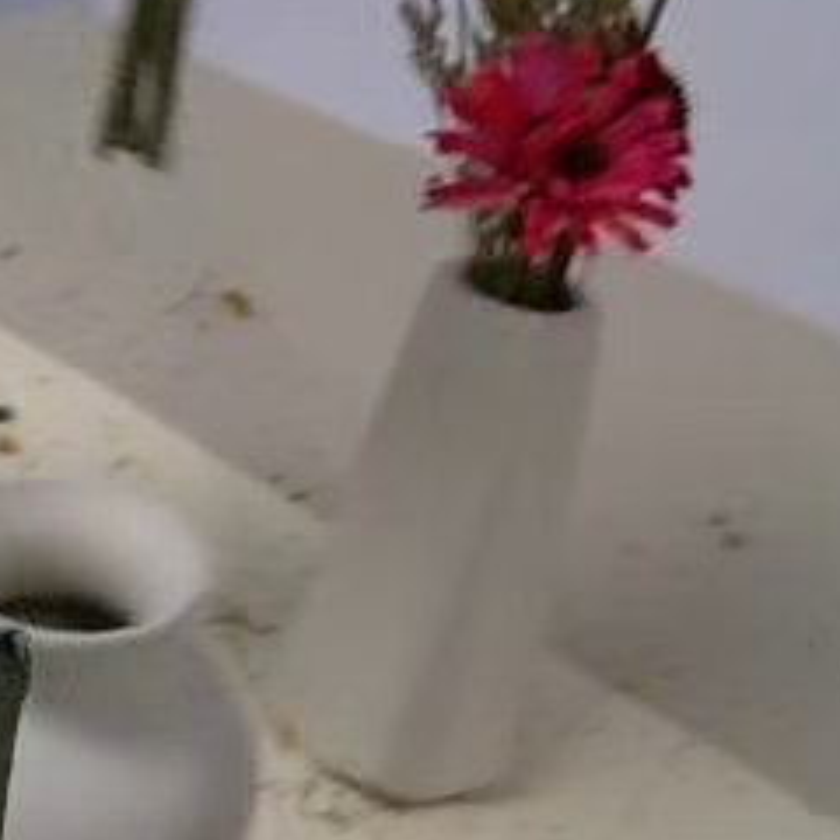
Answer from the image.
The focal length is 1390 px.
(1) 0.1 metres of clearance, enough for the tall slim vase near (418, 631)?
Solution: Yes.
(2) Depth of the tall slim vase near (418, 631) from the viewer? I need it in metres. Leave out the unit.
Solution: 0.362
